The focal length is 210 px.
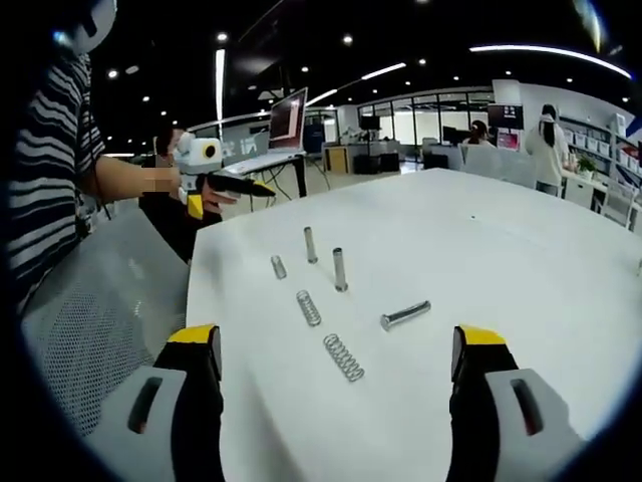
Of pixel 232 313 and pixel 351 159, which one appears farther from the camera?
pixel 351 159

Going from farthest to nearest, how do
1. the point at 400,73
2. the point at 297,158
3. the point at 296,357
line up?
the point at 400,73
the point at 297,158
the point at 296,357

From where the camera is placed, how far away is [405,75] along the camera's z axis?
4073mm

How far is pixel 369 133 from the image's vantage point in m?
5.022

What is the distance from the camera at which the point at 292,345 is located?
0.194 m

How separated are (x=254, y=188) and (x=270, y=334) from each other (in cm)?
22.0

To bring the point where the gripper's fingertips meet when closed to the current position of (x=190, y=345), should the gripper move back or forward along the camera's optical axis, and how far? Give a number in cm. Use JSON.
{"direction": "back", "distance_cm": 2.8}

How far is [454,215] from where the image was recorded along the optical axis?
0.440 m

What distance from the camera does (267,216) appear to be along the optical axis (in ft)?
1.932

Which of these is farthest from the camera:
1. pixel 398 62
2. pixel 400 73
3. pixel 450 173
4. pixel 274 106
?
pixel 400 73

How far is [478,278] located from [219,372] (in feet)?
1.015

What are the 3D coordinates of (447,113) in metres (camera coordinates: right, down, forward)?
(3.139, -3.269, 4.264)

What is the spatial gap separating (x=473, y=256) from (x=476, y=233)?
3.82 inches

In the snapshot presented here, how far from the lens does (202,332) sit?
0.114m

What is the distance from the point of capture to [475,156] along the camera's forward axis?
3.091 ft

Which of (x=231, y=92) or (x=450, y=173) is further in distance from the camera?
(x=231, y=92)

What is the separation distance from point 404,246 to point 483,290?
15.8 cm

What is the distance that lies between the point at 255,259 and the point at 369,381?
0.952ft

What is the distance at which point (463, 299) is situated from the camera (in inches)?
8.31

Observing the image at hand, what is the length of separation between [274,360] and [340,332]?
7.4cm

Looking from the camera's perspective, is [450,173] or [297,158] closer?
[297,158]

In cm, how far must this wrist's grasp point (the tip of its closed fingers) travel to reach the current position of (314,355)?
7.7

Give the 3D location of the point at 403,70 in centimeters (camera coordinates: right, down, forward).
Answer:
(188.5, -420.6, 387.7)

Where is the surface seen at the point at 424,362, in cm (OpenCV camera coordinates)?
(8.6, 11.2, 15.4)

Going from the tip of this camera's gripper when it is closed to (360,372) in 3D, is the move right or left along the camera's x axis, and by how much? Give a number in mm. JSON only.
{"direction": "right", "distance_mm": 24}

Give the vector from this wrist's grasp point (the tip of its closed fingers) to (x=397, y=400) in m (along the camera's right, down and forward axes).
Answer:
(0.051, 0.067, 0.001)

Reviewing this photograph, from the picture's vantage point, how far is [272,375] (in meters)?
0.162
